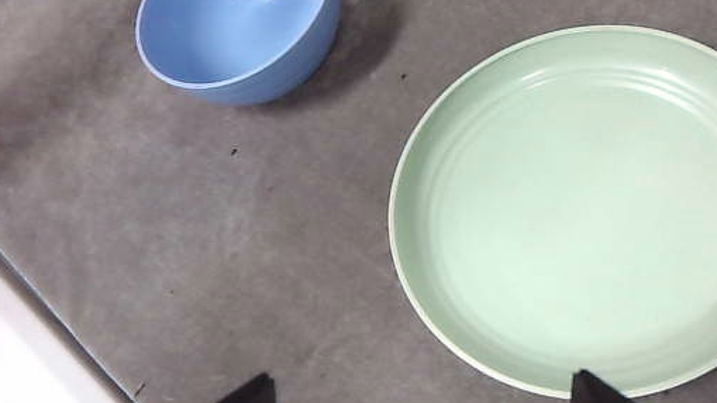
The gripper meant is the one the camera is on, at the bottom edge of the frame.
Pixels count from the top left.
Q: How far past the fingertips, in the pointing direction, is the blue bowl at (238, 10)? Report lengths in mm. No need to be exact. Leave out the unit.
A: 370
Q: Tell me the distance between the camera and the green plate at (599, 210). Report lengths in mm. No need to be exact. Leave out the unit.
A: 330
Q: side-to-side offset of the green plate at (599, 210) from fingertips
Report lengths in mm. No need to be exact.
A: 92 right
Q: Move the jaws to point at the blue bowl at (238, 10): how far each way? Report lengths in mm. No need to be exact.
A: 128 left / 61 up
